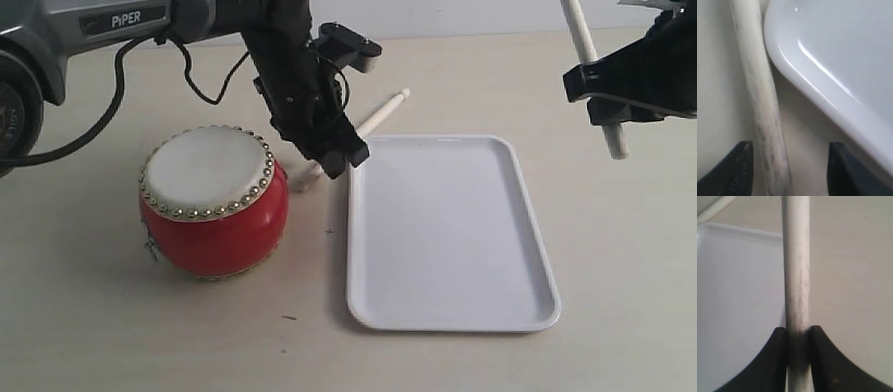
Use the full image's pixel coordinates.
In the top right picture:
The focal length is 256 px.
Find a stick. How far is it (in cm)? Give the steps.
Position in the image: (762, 98)
Edges: (751, 100), (776, 95)
Apparent size = √((776 - 751)² + (100 - 95)²) = 25 px
Physical size ≈ 1.3 cm
Distance = focal length · physical size / apparent size = 256 · 1.3 / 25 = 13.3 cm
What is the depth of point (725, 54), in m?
0.134
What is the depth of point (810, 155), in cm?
14.4
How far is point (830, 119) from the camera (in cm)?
14.2
